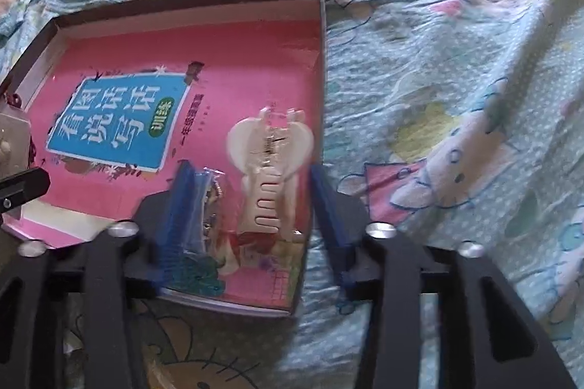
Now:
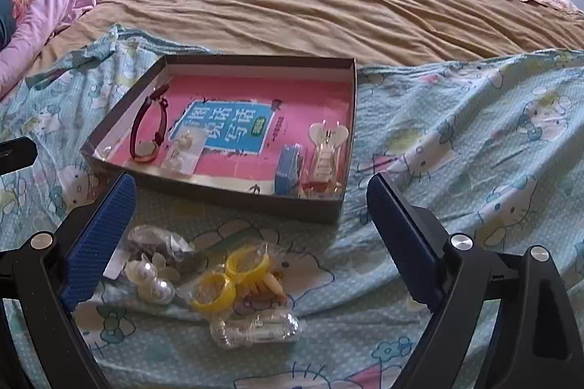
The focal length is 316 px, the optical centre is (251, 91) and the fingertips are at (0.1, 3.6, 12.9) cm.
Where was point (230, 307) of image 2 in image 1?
out of view
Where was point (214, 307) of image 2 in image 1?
out of view
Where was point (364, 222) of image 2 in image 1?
[346, 313]
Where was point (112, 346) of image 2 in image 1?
out of view
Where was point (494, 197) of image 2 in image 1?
[573, 234]
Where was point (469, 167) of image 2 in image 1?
[536, 179]
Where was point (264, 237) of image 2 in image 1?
[168, 335]
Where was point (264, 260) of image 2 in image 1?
[159, 388]
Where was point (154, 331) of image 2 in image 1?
out of view
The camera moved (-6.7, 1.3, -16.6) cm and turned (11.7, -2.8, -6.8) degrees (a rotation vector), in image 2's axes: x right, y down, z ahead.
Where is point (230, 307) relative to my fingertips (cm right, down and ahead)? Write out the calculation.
Same point in image 1: out of view, so can't triangulate
Estimated depth ~ 19.5 cm
Right of the camera ~ -1.6 cm
Down from the camera ~ 16.0 cm
Offset = (right, down, depth) - fingertips = (-1.6, 16.0, 19.5) - (0.1, 3.6, 12.9) = (-1.7, 12.4, 6.6) cm
Would closing now pinch that exact spot? no
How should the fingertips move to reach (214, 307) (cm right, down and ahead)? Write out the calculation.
Same point in image 1: out of view, so can't triangulate
Estimated depth ~ 19.2 cm
Right of the camera ~ -2.7 cm
Down from the camera ~ 15.9 cm
Offset = (right, down, depth) - fingertips = (-2.7, 15.9, 19.2) - (0.1, 3.6, 12.9) = (-2.8, 12.3, 6.3) cm
Would closing now pinch that exact spot? no
